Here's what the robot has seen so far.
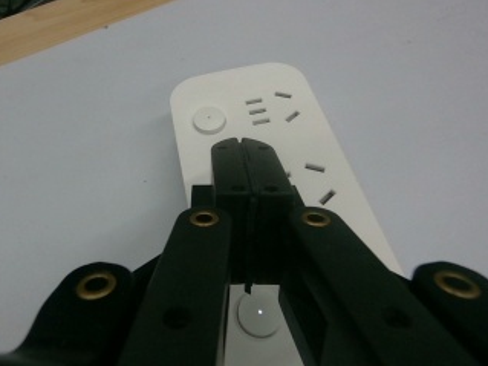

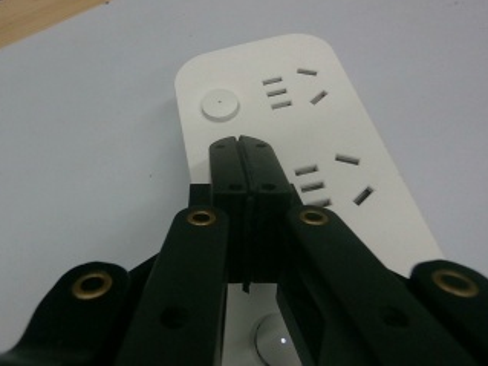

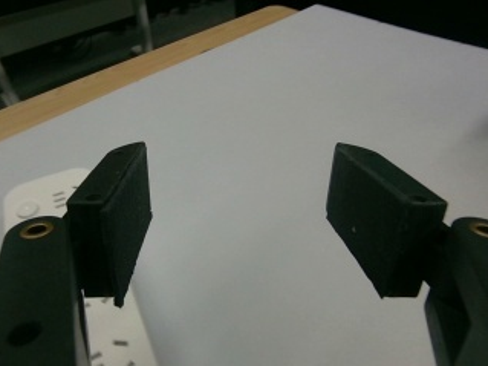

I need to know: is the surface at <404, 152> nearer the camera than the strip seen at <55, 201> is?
Nope.
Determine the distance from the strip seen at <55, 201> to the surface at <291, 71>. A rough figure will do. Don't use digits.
Thirty-five centimetres.
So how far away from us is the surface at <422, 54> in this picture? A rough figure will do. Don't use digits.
Fifty centimetres.
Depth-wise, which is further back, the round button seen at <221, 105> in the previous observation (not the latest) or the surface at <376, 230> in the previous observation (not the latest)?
The round button seen at <221, 105> in the previous observation (not the latest).
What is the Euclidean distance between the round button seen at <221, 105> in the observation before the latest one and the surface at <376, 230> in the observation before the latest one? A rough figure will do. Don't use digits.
Seven centimetres.
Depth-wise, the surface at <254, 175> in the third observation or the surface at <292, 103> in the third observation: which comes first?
The surface at <254, 175> in the third observation.
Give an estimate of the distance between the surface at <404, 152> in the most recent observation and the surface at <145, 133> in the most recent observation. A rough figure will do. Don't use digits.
Twenty-six centimetres.
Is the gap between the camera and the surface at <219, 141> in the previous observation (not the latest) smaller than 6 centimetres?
Nope.
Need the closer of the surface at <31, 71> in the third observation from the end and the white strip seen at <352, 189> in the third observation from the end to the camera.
The white strip seen at <352, 189> in the third observation from the end.
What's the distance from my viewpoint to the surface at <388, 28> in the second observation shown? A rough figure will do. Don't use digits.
Nineteen centimetres.
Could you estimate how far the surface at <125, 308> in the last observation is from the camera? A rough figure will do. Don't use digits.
Eighteen centimetres.
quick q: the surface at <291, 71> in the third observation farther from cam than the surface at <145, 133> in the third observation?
Yep.
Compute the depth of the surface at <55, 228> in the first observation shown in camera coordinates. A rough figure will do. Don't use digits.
Fifteen centimetres.
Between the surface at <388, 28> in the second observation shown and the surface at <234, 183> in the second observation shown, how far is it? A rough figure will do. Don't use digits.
Sixteen centimetres.
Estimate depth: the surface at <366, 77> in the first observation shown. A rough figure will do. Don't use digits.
Twenty-one centimetres.
